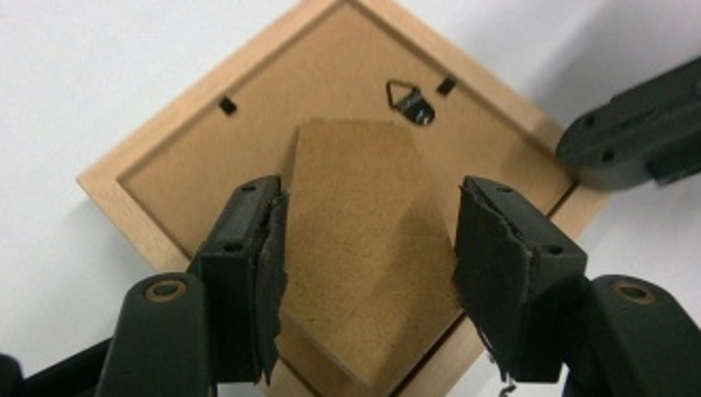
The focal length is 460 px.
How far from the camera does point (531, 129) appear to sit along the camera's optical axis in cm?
14.7

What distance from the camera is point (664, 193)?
17.4cm

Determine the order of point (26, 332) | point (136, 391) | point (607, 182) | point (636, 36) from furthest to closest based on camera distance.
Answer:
point (636, 36), point (26, 332), point (607, 182), point (136, 391)

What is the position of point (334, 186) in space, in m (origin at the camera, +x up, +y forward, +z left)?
(0.003, 0.113, 0.004)

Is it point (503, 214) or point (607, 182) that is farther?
point (607, 182)

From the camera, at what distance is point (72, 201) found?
0.164 m

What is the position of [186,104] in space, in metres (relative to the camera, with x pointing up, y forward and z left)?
(0.030, 0.146, 0.053)

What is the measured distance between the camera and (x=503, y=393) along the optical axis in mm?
146

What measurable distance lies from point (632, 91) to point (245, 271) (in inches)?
4.30

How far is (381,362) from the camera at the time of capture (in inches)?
3.46

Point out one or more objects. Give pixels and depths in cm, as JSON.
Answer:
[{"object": "thin fibreboard easel stand", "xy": [362, 252], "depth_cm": 9.9}]

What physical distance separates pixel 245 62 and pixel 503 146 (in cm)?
8.8

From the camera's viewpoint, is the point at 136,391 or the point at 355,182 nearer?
the point at 136,391

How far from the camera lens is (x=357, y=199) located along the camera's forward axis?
10.9 centimetres

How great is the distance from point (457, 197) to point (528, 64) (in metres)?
0.087

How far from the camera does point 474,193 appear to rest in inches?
3.80

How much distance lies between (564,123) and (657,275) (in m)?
0.064

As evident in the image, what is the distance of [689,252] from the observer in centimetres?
16.7
